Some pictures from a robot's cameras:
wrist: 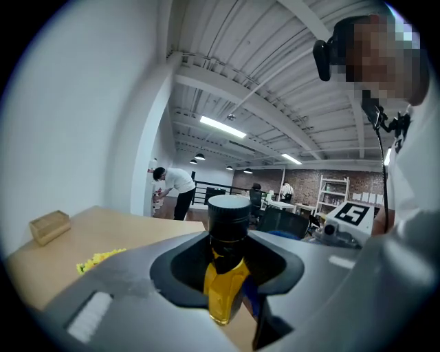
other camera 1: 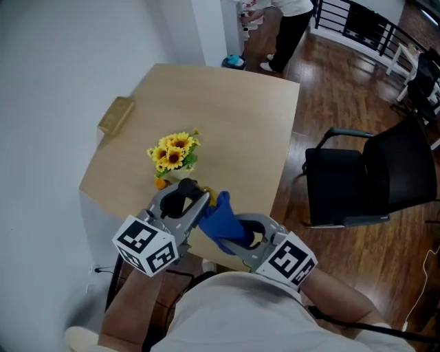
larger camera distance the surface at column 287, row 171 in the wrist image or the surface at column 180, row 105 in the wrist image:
surface at column 287, row 171 in the wrist image
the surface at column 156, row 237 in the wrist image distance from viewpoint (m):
0.54
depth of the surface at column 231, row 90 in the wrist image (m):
1.47
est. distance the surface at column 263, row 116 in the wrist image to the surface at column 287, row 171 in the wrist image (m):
3.79
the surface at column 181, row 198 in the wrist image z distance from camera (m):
1.88
